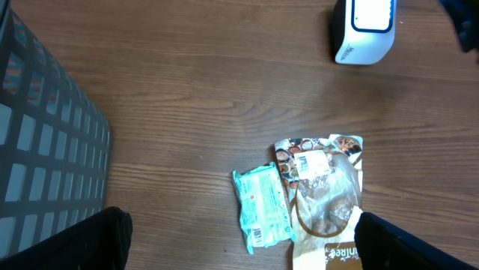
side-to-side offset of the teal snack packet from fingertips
Right by 37 millimeters

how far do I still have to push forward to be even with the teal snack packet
Approx. 196 millimeters

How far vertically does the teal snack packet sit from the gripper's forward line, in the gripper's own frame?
Down by 203 millimeters

